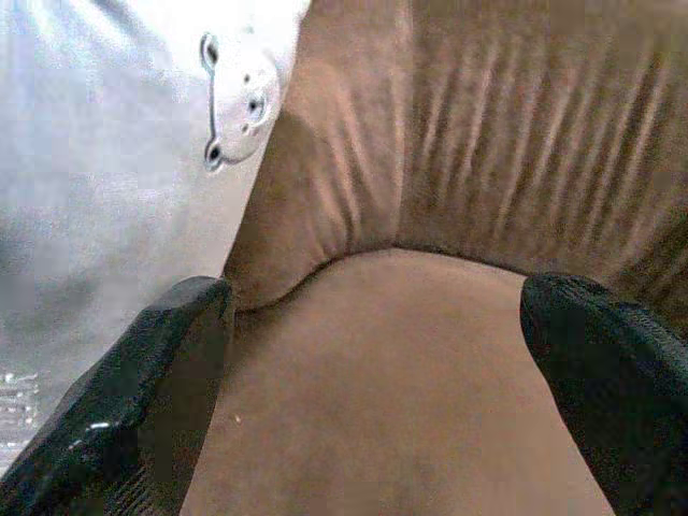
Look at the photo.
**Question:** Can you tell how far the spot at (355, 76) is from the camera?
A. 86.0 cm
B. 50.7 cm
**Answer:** B. 50.7 cm

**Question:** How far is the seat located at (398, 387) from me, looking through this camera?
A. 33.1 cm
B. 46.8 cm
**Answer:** B. 46.8 cm

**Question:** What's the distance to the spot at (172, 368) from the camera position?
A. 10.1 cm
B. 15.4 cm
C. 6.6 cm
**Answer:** C. 6.6 cm

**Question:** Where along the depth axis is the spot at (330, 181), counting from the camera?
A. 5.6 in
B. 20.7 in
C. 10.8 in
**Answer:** B. 20.7 in

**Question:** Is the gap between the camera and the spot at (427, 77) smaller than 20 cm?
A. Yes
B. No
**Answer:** B. No

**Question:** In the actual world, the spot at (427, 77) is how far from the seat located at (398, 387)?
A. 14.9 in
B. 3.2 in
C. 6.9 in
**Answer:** A. 14.9 in

